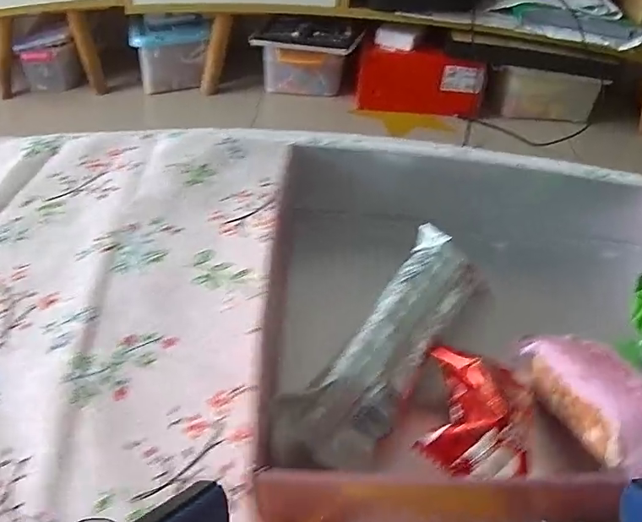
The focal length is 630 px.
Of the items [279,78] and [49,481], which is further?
[279,78]

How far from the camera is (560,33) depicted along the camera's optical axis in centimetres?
96.9

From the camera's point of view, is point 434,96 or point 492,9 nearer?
point 492,9

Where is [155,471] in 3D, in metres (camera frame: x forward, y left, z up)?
(0.234, 0.068, -0.081)

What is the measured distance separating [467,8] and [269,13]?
0.35 m

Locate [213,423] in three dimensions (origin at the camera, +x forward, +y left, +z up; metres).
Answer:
(0.253, 0.046, -0.066)

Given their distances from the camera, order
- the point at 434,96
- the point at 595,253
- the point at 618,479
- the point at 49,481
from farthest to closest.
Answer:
the point at 434,96 > the point at 595,253 > the point at 49,481 > the point at 618,479

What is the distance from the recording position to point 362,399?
0.23m

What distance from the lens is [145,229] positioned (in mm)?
341

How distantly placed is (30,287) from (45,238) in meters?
0.04

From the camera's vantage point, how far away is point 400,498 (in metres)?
0.19

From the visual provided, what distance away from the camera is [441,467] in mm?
219

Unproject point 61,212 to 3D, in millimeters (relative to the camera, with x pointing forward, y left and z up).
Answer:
(355, 156, 32)

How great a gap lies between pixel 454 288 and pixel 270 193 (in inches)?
5.49

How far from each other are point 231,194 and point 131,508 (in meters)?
0.20

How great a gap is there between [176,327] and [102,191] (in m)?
0.13

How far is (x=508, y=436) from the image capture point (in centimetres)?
21.4

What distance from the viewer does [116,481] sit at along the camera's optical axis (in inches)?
9.05

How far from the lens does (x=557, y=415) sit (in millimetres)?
244

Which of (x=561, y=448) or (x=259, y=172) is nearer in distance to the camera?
(x=561, y=448)

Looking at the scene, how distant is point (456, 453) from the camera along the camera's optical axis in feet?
0.71

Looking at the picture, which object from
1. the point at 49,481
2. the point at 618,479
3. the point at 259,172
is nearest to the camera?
the point at 618,479

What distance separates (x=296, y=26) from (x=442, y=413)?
3.131 ft
